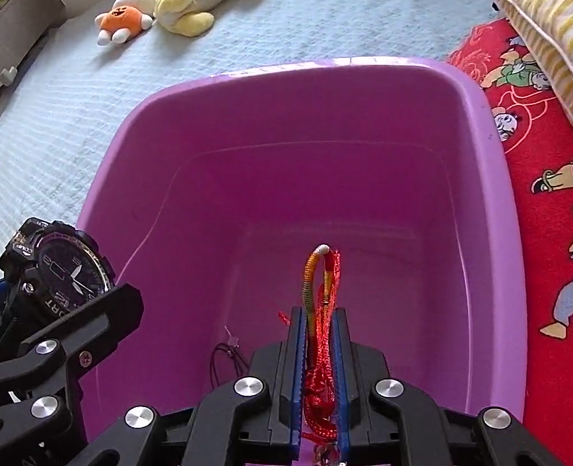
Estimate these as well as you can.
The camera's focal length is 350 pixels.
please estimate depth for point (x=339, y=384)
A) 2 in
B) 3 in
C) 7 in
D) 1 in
B)

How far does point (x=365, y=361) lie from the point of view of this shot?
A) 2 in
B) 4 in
B)

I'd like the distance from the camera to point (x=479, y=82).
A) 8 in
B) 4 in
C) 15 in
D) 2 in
A)

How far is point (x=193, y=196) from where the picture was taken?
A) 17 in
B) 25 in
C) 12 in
C)

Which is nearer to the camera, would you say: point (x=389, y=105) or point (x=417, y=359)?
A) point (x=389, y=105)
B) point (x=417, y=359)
A)

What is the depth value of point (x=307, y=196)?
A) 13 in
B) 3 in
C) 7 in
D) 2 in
A)

